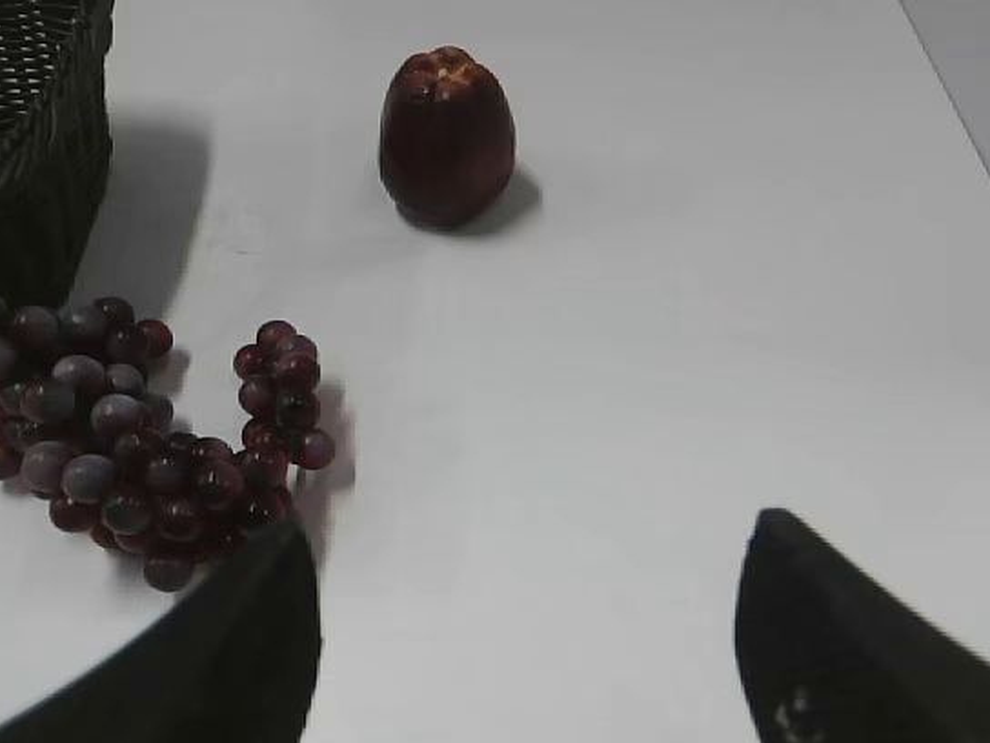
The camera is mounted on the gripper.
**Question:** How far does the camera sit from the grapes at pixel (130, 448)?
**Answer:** 324 millimetres

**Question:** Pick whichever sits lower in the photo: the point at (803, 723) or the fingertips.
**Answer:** the point at (803, 723)

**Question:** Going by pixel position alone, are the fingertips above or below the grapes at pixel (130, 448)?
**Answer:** below

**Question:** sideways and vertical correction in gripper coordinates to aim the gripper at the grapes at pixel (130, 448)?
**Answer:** left by 142 millimetres, then down by 76 millimetres

